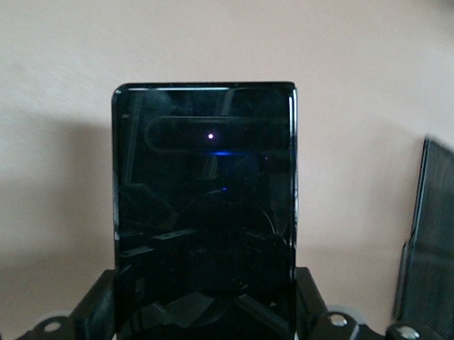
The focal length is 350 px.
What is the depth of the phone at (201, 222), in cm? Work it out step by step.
Physical size ≈ 7.0 cm
Edges: (114, 223), (296, 221)
Apparent size = √((296 − 114)² + (223 − 221)²) = 182 px
Depth = focal length × physical size ÷ apparent size = 350 × 7.0 ÷ 182 = 13.5 cm
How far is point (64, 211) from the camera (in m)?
0.214
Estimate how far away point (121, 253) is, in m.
0.135
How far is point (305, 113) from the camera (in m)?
0.324
